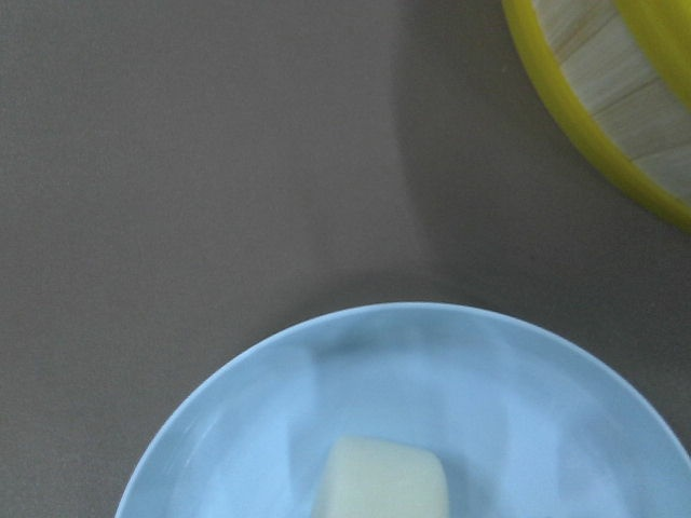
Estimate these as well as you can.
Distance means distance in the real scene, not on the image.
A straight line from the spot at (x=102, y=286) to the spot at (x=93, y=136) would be 52 millimeters long.
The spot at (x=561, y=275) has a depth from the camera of 173 millimeters.
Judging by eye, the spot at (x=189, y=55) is 173 millimeters from the camera.
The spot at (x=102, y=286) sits 174 millimeters from the camera.
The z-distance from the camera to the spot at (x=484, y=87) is 172 millimeters.
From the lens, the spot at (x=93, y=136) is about 173 millimeters away.
